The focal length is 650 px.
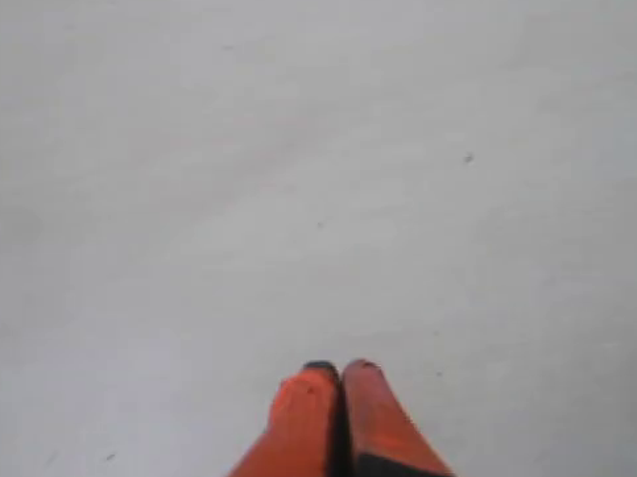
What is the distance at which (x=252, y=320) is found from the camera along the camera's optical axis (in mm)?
326

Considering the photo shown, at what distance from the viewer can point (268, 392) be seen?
30.8 centimetres

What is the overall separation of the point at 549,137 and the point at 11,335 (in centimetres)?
30.0

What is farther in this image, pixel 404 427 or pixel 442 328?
pixel 442 328

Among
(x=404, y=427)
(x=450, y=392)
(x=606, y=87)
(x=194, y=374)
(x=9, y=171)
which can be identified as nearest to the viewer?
(x=404, y=427)

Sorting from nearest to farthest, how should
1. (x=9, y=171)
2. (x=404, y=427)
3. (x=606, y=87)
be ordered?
1. (x=404, y=427)
2. (x=606, y=87)
3. (x=9, y=171)

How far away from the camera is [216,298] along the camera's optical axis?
0.334 meters

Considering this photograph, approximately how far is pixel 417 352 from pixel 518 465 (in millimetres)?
65

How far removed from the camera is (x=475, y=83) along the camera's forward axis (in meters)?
0.368

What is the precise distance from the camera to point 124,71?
414mm

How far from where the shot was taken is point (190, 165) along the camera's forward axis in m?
0.374

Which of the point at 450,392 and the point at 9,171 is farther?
the point at 9,171

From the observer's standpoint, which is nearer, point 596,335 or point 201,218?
point 596,335

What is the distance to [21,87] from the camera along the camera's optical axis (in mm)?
421

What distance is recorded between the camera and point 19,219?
0.375 m

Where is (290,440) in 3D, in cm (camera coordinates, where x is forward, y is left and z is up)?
(8.7, 0.4, -2.7)

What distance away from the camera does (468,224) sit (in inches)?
12.99

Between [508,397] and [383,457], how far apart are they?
22.4 cm

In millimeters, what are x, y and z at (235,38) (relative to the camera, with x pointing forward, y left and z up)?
(412, 52, 126)

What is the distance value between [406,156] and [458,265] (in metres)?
0.070

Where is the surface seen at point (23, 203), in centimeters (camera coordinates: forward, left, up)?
(38.0, 16.9, 2.0)

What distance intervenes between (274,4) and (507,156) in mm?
184

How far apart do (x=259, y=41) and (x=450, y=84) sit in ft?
0.407
